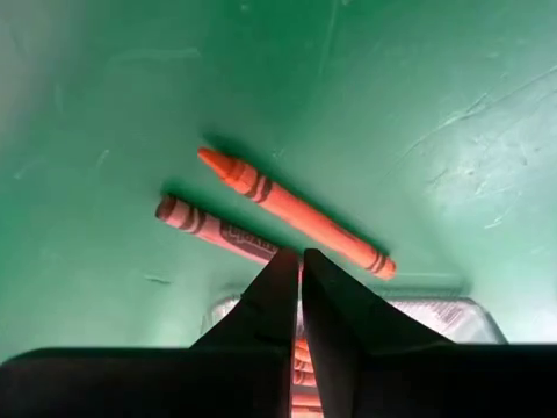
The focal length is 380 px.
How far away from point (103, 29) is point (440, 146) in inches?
3.77

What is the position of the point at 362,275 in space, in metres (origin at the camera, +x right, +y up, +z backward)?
(0.036, -0.029, -0.164)

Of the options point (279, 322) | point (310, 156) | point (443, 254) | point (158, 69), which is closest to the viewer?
point (279, 322)

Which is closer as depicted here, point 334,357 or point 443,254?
point 334,357

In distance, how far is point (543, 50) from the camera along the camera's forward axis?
0.094 metres

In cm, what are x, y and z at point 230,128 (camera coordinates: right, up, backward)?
(-1.3, 2.2, -10.4)

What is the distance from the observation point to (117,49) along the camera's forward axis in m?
0.086

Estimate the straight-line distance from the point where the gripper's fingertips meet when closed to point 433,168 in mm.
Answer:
53

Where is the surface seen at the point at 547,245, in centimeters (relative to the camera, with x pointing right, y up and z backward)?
(11.1, -1.5, -15.7)

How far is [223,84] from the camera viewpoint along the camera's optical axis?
94 mm

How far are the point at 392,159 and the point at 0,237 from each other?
0.450ft

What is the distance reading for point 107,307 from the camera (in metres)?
0.170

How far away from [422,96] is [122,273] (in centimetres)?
12.7

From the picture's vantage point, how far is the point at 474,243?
0.500ft

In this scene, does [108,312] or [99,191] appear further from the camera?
[108,312]

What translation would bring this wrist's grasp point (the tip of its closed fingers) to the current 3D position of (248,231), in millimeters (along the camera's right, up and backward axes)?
(-18, 9, -27)

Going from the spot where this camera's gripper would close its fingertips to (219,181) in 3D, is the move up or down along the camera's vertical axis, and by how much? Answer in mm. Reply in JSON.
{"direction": "up", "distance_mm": 26}

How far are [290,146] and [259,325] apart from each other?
0.060 meters

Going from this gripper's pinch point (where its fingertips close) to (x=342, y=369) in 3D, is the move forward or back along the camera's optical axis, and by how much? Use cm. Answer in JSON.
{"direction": "back", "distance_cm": 3.8}

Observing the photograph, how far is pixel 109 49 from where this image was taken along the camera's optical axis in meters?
0.085

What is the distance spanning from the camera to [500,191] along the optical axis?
5.14 inches

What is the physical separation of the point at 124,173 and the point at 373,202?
0.081 meters

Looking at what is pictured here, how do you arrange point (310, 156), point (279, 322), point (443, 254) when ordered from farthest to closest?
1. point (443, 254)
2. point (310, 156)
3. point (279, 322)

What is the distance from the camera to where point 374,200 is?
13.0 centimetres

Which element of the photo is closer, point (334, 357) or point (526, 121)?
point (334, 357)

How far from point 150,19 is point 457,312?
180 millimetres

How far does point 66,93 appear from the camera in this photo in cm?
9.3
